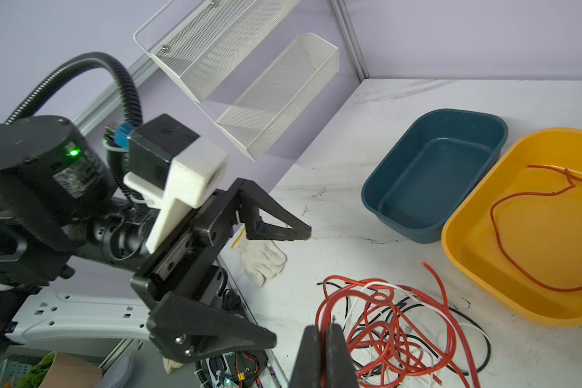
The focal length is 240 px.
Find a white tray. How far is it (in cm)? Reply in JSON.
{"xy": [270, 105], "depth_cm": 64.5}
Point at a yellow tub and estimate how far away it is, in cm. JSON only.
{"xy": [558, 233], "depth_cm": 31.8}
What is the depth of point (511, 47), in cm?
48.5
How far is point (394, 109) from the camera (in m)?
0.634
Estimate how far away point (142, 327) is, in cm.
36.1
